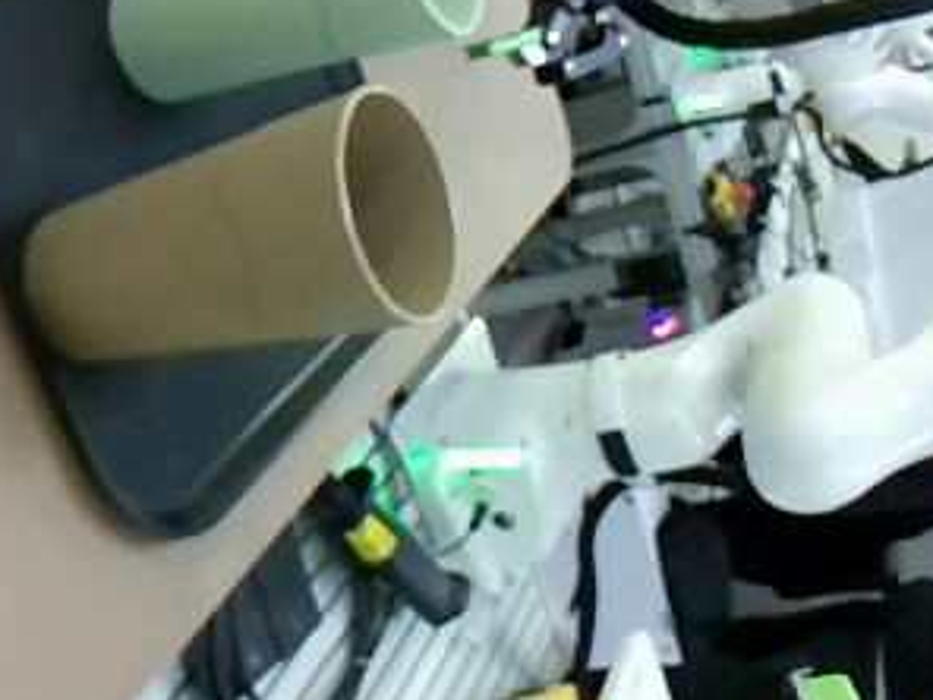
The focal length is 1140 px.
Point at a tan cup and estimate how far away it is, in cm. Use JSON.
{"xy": [304, 228], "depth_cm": 35.7}
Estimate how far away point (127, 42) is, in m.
0.48
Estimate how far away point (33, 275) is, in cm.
41.9
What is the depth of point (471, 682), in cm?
101.4
